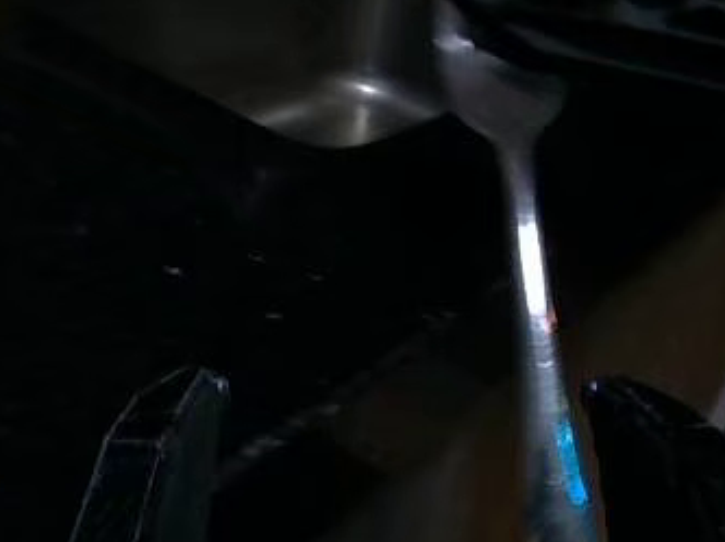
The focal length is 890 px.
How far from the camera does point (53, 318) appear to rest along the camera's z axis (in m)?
0.183

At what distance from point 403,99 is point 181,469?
0.770 metres

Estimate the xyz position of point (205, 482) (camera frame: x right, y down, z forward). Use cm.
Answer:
(-1.7, 2.3, 9.7)

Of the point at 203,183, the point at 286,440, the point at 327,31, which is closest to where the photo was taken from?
the point at 286,440

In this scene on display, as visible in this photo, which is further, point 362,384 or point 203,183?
point 203,183

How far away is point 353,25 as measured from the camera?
81.4 cm

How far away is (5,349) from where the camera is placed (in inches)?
6.75

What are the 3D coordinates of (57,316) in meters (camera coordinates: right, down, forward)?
(-0.064, 0.010, 0.184)

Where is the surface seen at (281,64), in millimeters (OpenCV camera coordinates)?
(-72, -182, 786)

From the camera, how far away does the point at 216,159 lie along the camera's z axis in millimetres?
262

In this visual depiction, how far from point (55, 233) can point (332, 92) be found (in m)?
0.633

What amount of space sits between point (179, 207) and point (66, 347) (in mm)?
68

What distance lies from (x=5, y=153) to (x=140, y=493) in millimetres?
193

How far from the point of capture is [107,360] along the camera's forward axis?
17.5 centimetres

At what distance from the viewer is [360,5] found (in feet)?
2.647

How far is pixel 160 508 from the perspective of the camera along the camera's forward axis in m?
0.079

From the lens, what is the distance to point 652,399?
0.097 meters

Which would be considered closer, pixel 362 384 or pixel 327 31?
pixel 362 384

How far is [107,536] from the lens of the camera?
74 mm

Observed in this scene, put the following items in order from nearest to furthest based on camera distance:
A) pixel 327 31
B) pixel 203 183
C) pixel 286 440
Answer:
1. pixel 286 440
2. pixel 203 183
3. pixel 327 31
